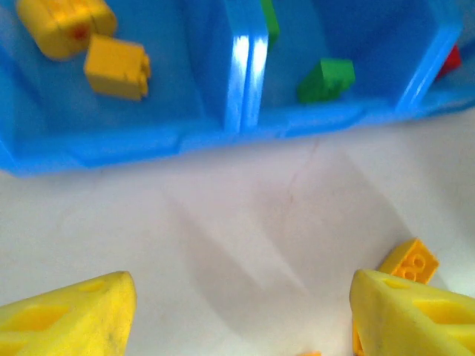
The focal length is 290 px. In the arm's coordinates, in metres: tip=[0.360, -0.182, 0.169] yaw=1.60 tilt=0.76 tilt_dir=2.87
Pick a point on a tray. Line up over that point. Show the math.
Tray: at (149, 142)
Where the gripper would land: (192, 270)
Offset right in the picture ≈ -0.038 m
Offset up in the picture ≈ 0.084 m
Picture right, in the arm's axes = (cos(yaw), sin(yaw)) = (cos(1.60), sin(1.60)) = (-0.029, 1.000)
Picture up, in the arm's axes = (-sin(yaw), cos(yaw)) = (-1.000, -0.029)
Move = offset right × picture right + offset up × picture up = -0.038 × (-0.029, 1.000) + 0.084 × (-1.000, -0.029) = (-0.083, -0.040) m
Goal = tip + move = (0.360, -0.182) + (-0.083, -0.040) = (0.277, -0.222) m
Length of the move = √((-0.083)² + (-0.040)²) = 0.092 m
Already lined up (within 0.02 m)? 0.092 ≥ 0.02, so no
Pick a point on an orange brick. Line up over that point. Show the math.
Orange brick: at (410, 261)
Where the gripper would land: (192, 270)
Offset right in the picture ≈ 0.191 m
Offset up in the picture ≈ 0.003 m
Picture right, in the arm's axes = (cos(yaw), sin(yaw)) = (cos(1.60), sin(1.60)) = (-0.029, 1.000)
Picture up, in the arm's axes = (-sin(yaw), cos(yaw)) = (-1.000, -0.029)
Move = offset right × picture right + offset up × picture up = 0.191 × (-0.029, 1.000) + 0.003 × (-1.000, -0.029) = (-0.009, 0.191) m
Goal = tip + move = (0.360, -0.182) + (-0.009, 0.191) = (0.351, 0.009) m
Length of the move = √((-0.009)² + 0.191²) = 0.191 m
Already lined up (within 0.02 m)? 0.191 ≥ 0.02, so no
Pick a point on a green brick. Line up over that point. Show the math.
Green brick: at (326, 81)
Where the gripper would land: (192, 270)
Offset right in the picture ≈ 0.101 m
Offset up in the picture ≈ 0.152 m
Picture right, in the arm's axes = (cos(yaw), sin(yaw)) = (cos(1.60), sin(1.60)) = (-0.029, 1.000)
Picture up, in the arm's axes = (-sin(yaw), cos(yaw)) = (-1.000, -0.029)
Move = offset right × picture right + offset up × picture up = 0.101 × (-0.029, 1.000) + 0.152 × (-1.000, -0.029) = (-0.155, 0.097) m
Goal = tip + move = (0.360, -0.182) + (-0.155, 0.097) = (0.205, -0.085) m
Length of the move = √((-0.155)² + 0.097²) = 0.183 m
Already lined up (within 0.02 m)? 0.183 ≥ 0.02, so no
